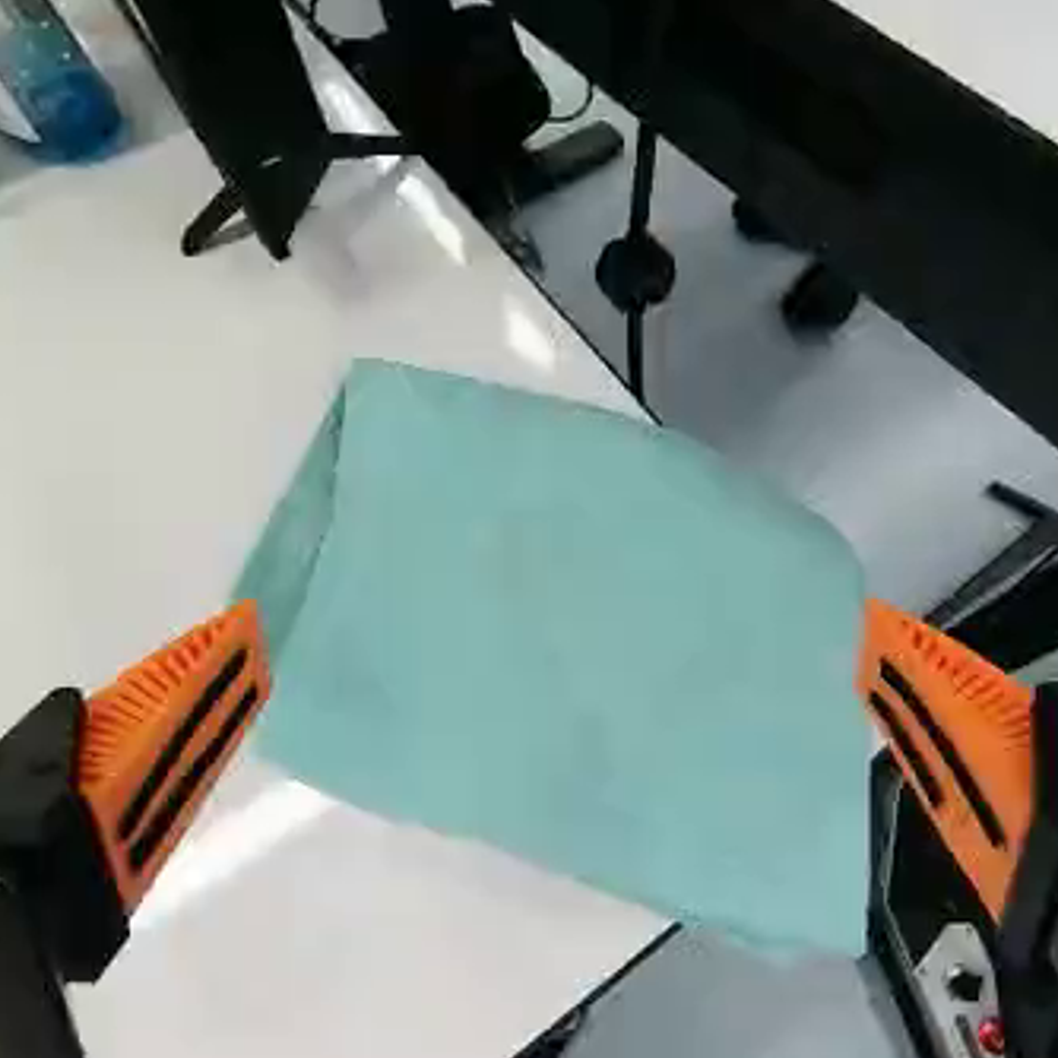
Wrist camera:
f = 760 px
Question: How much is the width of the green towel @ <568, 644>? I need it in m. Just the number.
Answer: 0.188

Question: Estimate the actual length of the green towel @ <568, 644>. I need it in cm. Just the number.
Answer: 27.4

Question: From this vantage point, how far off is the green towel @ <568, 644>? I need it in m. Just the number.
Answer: 0.316

